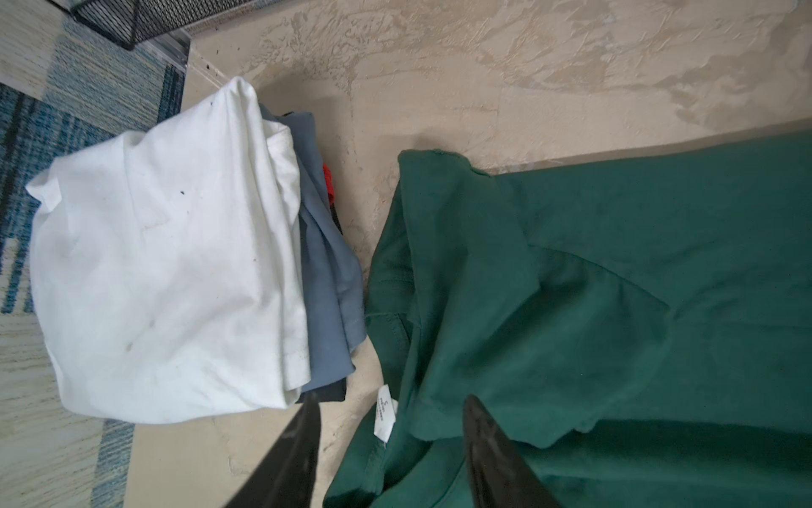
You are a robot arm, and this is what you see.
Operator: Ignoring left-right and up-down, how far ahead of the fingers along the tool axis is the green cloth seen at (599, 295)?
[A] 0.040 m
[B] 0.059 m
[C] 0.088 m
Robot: [C] 0.088 m
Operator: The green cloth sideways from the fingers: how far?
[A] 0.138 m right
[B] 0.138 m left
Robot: [A] 0.138 m right
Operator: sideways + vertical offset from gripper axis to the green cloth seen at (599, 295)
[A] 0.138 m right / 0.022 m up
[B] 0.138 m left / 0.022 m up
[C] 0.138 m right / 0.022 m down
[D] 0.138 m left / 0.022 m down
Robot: [C] 0.138 m right / 0.022 m down
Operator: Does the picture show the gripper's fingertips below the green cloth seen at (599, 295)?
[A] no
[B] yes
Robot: [B] yes
